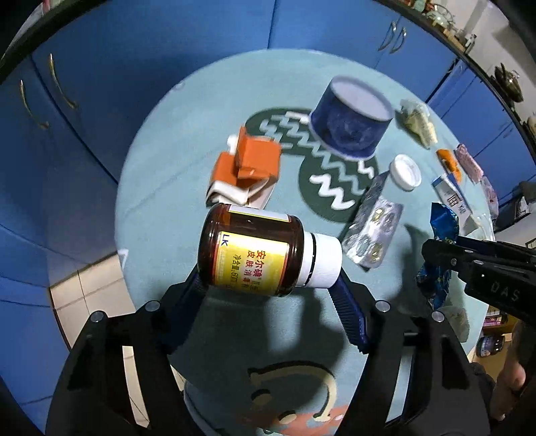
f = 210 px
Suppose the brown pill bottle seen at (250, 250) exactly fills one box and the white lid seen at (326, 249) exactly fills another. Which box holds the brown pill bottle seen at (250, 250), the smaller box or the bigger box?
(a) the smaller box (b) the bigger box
b
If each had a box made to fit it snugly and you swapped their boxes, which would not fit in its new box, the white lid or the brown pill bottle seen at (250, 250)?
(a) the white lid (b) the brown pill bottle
b
